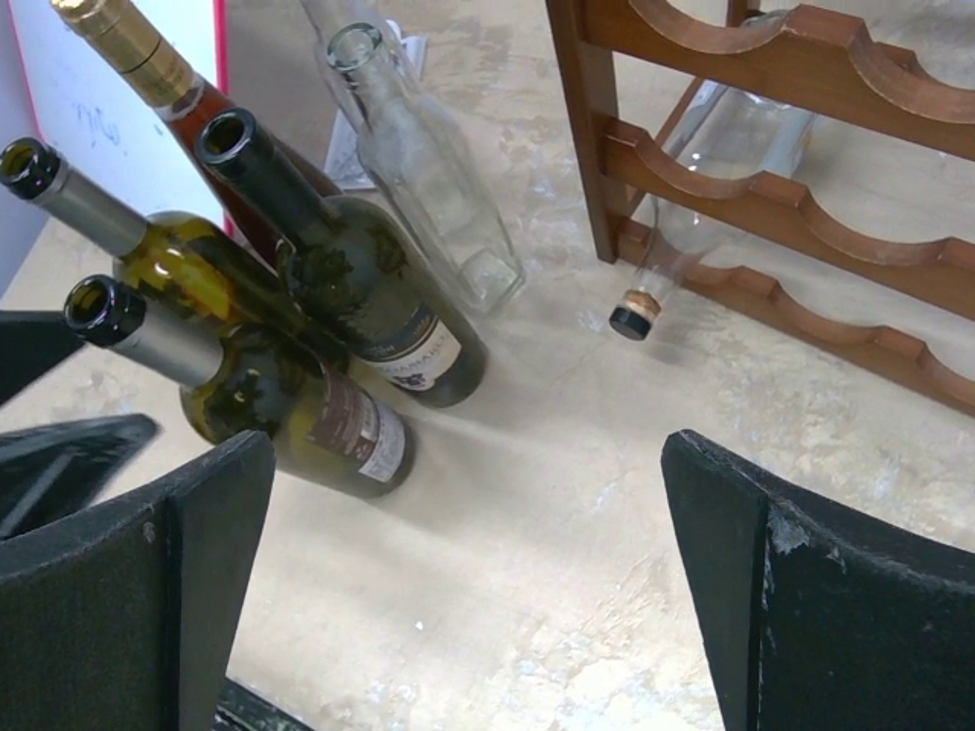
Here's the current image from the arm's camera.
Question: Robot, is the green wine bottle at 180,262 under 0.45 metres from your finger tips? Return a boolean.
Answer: True

